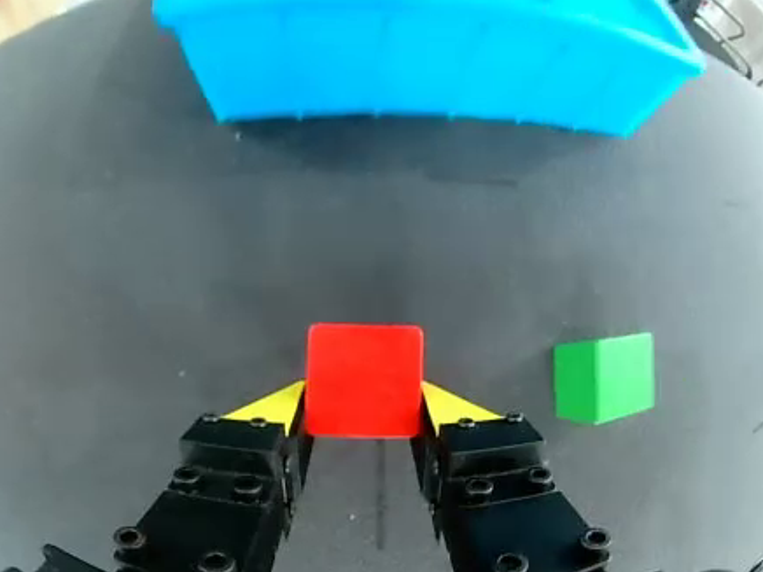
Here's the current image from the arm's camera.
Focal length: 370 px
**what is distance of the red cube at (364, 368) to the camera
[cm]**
~9.3 cm.

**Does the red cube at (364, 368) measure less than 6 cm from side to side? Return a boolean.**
True

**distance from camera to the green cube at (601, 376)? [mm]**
~101 mm.

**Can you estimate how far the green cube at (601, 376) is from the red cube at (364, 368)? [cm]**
~8.2 cm.

